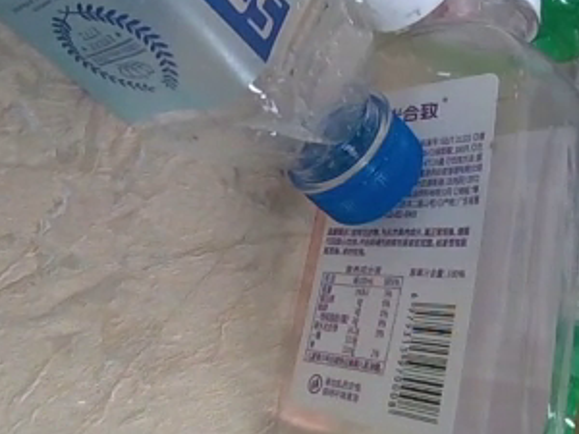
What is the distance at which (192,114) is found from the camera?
0.16 meters

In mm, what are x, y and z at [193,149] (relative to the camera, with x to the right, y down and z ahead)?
(-26, -19, 205)

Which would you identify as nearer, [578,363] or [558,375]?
[558,375]

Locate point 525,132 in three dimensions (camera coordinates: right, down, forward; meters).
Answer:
(0.059, -0.022, 0.199)

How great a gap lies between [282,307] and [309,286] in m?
0.01

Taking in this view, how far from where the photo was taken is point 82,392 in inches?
7.10

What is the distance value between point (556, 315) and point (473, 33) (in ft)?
0.25

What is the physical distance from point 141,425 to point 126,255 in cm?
4.2

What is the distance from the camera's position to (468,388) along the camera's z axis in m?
0.18

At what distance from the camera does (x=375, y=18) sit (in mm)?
213

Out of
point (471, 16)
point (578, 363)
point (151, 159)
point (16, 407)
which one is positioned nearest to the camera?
point (16, 407)

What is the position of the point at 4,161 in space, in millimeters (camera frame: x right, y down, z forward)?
(-66, -13, 167)

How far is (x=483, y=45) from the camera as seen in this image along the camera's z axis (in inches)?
8.20

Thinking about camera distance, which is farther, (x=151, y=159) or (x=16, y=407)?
(x=151, y=159)

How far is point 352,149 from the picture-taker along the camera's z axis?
0.19 meters

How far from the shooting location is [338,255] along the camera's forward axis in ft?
0.72

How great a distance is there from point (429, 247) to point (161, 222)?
0.07 metres

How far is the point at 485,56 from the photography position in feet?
0.68

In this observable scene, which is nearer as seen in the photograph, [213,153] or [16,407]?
[16,407]

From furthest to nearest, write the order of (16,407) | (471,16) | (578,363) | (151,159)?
(578,363)
(471,16)
(151,159)
(16,407)

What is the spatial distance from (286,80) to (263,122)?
0.01 meters

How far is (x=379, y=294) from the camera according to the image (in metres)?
0.20

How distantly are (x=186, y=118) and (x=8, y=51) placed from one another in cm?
4.7
